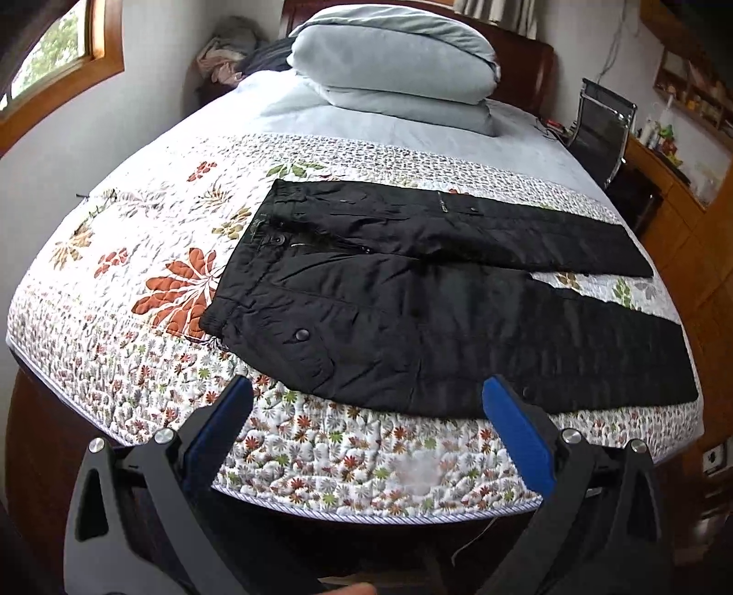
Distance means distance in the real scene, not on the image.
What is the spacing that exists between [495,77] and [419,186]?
0.649m

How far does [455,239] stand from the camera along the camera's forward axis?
409 millimetres

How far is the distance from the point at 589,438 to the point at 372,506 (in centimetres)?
30.1

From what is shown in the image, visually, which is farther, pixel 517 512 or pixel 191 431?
pixel 517 512

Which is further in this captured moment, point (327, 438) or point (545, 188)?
point (545, 188)

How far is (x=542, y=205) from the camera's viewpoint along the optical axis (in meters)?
0.596

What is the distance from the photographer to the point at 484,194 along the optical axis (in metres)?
0.587

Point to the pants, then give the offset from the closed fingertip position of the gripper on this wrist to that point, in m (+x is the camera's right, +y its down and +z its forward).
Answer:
[440, 293], offset (0.095, -0.044, 0.232)

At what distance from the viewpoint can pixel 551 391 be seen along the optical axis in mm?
290

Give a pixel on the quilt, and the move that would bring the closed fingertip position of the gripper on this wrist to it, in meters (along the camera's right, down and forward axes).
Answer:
[138,256], offset (-0.378, -0.106, 0.210)

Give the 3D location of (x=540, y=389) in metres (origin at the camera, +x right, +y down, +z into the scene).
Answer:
(0.214, 0.111, 0.291)

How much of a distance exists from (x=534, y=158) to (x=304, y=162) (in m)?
0.809

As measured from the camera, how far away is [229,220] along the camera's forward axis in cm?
42.6

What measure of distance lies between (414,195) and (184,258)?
43.2 cm

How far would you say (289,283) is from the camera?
1.119 feet

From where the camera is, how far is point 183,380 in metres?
0.253

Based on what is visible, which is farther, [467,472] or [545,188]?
[545,188]

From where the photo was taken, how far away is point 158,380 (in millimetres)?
247

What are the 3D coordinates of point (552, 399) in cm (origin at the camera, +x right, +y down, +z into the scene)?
(23.3, 12.6, 28.4)
